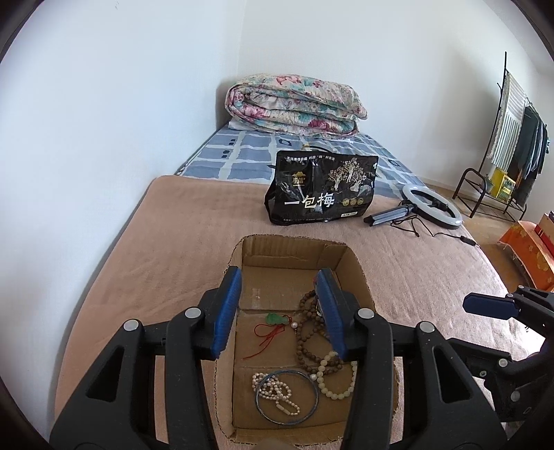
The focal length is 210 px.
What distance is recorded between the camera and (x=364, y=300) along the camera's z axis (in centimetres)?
24.5

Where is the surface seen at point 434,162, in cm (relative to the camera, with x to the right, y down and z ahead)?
(150.9, -53.3, 160.2)

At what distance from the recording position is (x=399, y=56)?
1078 mm

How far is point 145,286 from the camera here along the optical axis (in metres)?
0.263

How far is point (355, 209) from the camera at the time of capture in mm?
464

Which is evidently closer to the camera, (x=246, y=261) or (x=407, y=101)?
(x=246, y=261)

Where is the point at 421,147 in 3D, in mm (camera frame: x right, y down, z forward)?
(1300, -634, 1532)

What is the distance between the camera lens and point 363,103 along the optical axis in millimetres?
1355

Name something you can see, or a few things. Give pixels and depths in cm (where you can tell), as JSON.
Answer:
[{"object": "blue bangle", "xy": [277, 393]}, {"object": "pale bead bracelet", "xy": [334, 384]}, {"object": "black snack bag", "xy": [320, 187], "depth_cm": 41.5}, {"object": "clothes rack", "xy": [480, 188]}, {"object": "folded floral quilt", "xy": [294, 104], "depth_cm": 97.0}, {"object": "open cardboard box", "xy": [353, 260], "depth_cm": 29.2}]

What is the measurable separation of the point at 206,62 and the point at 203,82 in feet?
0.300

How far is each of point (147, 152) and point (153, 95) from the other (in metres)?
0.142

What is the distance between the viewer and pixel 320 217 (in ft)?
1.458

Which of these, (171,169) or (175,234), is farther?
(171,169)

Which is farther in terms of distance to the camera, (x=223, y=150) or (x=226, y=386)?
(x=223, y=150)

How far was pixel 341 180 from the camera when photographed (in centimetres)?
41.9

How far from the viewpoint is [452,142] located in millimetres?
1447

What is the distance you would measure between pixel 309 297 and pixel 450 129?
213.0 centimetres

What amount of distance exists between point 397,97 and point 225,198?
1.623 meters
